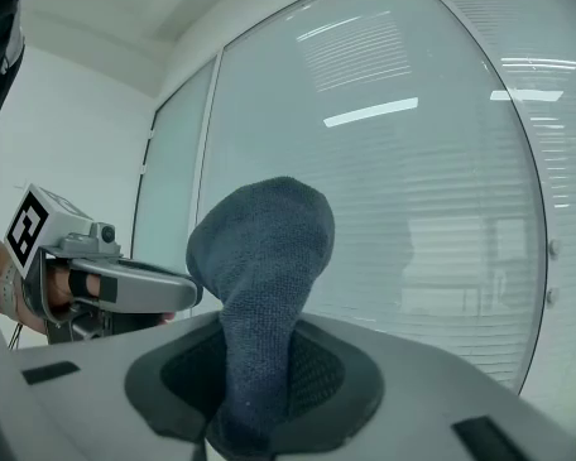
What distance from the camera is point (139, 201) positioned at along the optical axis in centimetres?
123.1

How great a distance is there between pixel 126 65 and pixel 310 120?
2021 mm

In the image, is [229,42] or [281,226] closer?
[281,226]

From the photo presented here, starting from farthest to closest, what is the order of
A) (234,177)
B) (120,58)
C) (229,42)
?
1. (120,58)
2. (229,42)
3. (234,177)

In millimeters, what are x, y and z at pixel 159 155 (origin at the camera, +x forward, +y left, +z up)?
(1100, 905, 529)

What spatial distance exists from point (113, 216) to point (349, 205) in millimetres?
1626

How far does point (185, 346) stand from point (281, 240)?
0.060 meters

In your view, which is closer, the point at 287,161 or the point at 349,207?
the point at 349,207

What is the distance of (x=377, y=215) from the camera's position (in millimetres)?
442

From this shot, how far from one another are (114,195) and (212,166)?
1.083m

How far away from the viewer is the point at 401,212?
1.359 ft

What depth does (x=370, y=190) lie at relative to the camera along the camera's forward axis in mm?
451

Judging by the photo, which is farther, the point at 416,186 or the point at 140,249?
the point at 140,249

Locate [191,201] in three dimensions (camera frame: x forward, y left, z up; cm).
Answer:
(78.9, 44.0, 13.0)

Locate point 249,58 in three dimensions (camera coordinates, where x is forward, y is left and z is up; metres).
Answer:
(0.713, 0.160, 0.847)

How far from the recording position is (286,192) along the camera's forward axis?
0.098m

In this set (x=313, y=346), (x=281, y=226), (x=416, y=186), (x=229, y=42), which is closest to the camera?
(x=313, y=346)

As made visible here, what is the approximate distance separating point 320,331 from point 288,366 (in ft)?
0.070

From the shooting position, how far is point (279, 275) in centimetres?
8.0

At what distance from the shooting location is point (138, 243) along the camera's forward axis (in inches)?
45.49

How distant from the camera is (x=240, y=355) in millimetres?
70

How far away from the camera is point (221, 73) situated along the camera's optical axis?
0.818m

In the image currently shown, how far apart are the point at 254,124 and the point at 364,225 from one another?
53.5 centimetres
